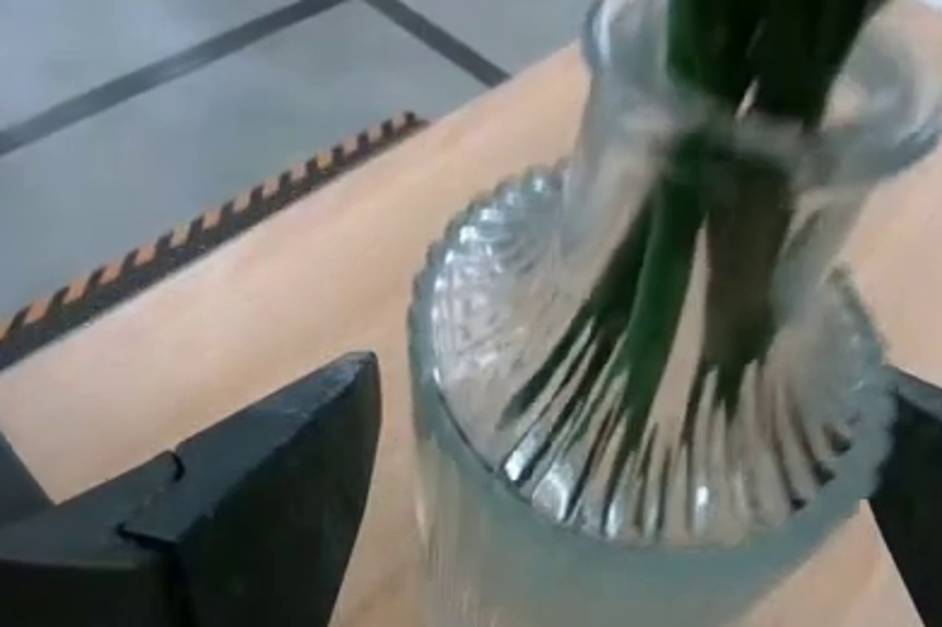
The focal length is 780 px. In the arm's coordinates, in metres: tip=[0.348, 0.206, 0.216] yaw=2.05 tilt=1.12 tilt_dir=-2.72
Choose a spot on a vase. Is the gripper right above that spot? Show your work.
Vase: at (608, 548)
Where the gripper would land: (628, 400)
Gap right in the image ≈ -0.004 m
Gap up in the image ≈ -0.023 m
Image right, in the arm's axes = (cos(yaw), sin(yaw)) = (cos(2.05), sin(2.05)) = (-0.461, 0.887)
Image up, in the arm's axes = (-sin(yaw), cos(yaw)) = (-0.887, -0.461)
Move = gap right · image right + gap up · image up = -0.004 · (-0.461, 0.887) + (-0.023) · (-0.887, -0.461) = (0.022, 0.007) m
New position = tip + move = (0.348, 0.206) + (0.022, 0.007) = (0.370, 0.213) m
Distance to move = √(0.022² + 0.007²) = 0.023 m
Lined up (within 0.02 m)? 0.023 ≥ 0.02, so no
